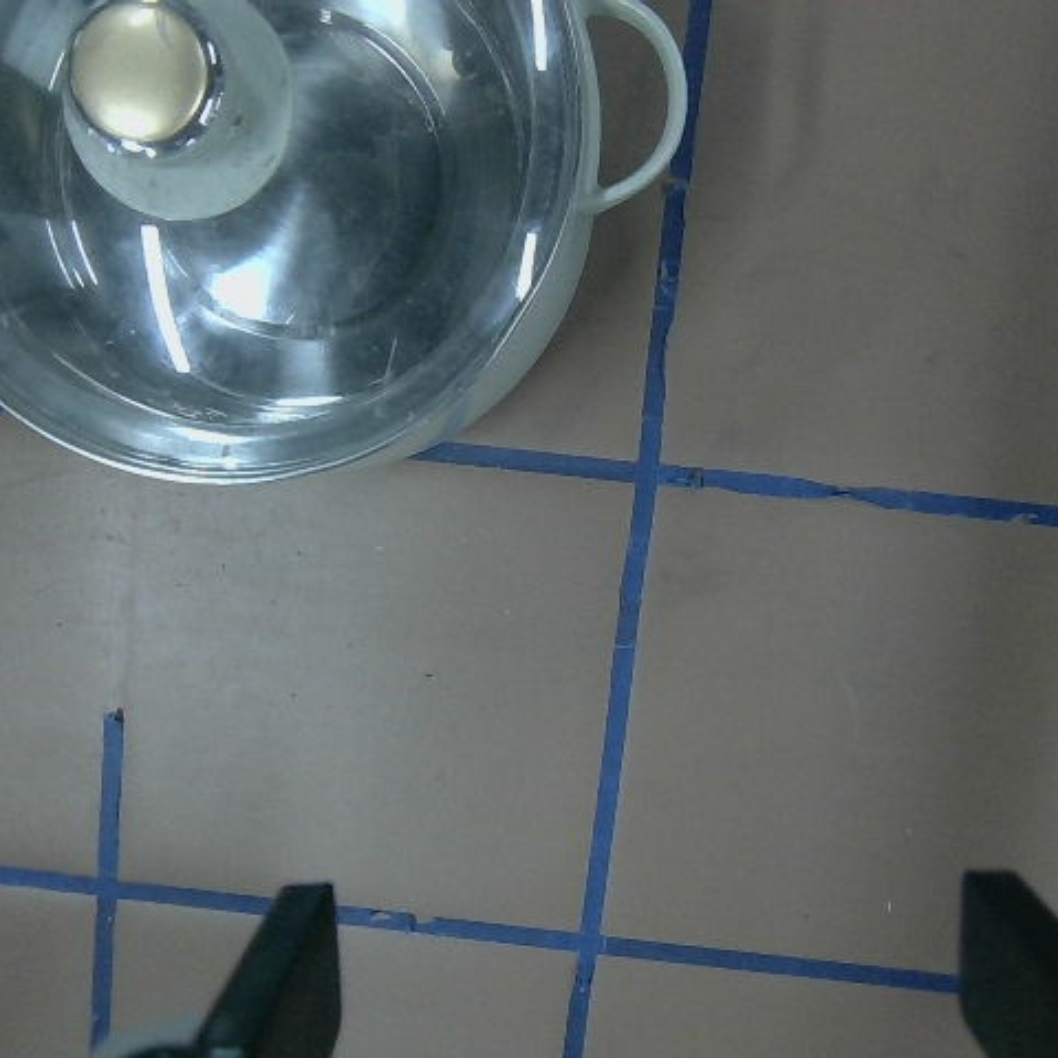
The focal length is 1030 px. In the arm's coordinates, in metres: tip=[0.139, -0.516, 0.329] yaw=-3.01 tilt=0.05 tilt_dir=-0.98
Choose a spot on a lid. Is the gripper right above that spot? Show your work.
Lid: at (285, 221)
Going straight down, the gripper lands at: (611, 606)
Error right in the picture: about -0.134 m
Error up in the picture: about 0.173 m
Picture right, in the arm's axes = (cos(yaw), sin(yaw)) = (cos(-3.01), sin(-3.01)) = (-0.991, -0.131)
Picture up, in the arm's axes = (-sin(yaw), cos(yaw)) = (0.131, -0.991)
Move = error right * picture right + error up * picture up = -0.134 * (-0.991, -0.131) + 0.173 * (0.131, -0.991) = (0.155, -0.154) m
New position = tip + move = (0.139, -0.516) + (0.155, -0.154) = (0.294, -0.670) m
Length of the move = sqrt(0.155^2 + (-0.154)^2) = 0.218 m
Lined up (within 0.02 m)? 0.218 >= 0.02, so no
